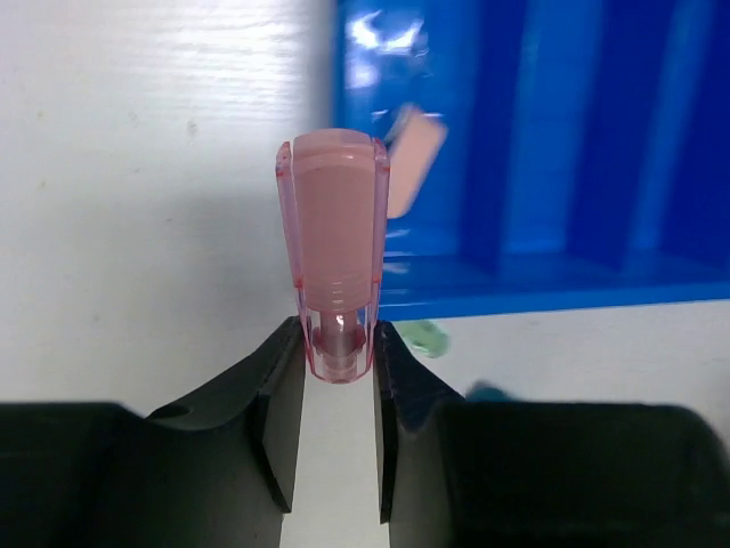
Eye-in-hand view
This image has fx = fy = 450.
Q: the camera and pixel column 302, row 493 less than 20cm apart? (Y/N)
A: N.
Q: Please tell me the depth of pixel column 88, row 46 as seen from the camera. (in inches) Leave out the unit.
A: 8.8
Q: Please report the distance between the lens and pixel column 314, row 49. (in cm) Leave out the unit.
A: 24.5
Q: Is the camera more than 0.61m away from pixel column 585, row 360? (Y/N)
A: N.
